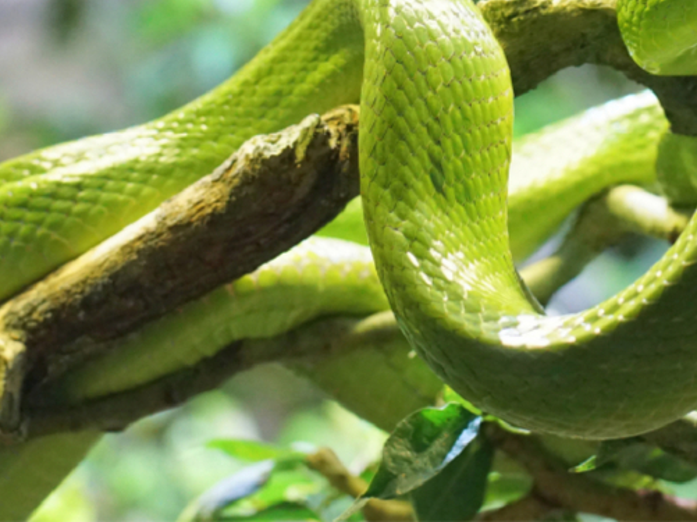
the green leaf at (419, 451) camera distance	32.9 cm
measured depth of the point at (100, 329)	38.5 cm
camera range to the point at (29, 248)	39.7 cm
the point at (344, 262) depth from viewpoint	41.6 cm
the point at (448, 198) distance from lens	31.3 cm
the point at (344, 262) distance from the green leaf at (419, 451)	9.9 cm
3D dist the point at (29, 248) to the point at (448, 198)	15.2 cm
